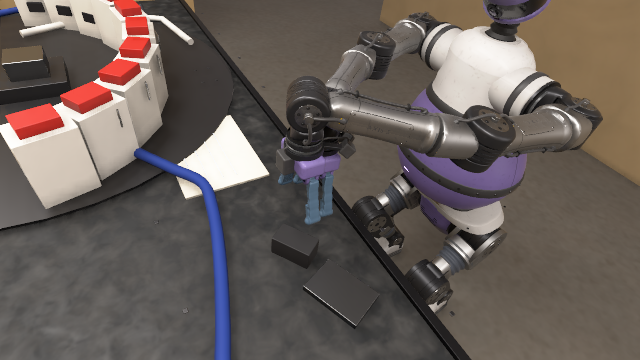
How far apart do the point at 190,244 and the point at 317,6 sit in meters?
4.096

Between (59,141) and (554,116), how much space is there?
1012mm

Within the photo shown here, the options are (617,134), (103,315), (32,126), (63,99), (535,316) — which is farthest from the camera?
(617,134)

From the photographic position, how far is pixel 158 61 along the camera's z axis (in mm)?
1059

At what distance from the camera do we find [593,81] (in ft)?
8.253

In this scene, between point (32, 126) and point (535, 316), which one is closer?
point (32, 126)

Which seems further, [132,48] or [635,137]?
[635,137]

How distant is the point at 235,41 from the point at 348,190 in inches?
80.57

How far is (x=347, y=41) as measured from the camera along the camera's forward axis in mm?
3659

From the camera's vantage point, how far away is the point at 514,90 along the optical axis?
0.871 meters

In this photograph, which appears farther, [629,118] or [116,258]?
[629,118]

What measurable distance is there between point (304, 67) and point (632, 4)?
220.5 cm

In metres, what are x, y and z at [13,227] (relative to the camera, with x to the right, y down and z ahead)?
(-0.645, 0.100, 0.786)

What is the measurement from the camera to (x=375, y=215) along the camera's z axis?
4.909ft

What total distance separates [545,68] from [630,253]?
1438 millimetres

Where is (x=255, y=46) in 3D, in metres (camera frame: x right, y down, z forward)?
(-0.579, -1.199, 3.354)

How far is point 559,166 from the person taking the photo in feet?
8.248

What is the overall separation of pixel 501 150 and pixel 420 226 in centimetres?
139.2

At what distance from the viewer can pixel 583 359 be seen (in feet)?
5.049

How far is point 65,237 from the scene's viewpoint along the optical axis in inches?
31.19

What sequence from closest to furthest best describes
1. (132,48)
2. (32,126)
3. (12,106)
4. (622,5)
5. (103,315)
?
(103,315), (32,126), (132,48), (12,106), (622,5)

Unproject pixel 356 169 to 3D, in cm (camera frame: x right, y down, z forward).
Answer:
(22.1, -6.4, 226.3)

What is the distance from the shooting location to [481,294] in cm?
171.4
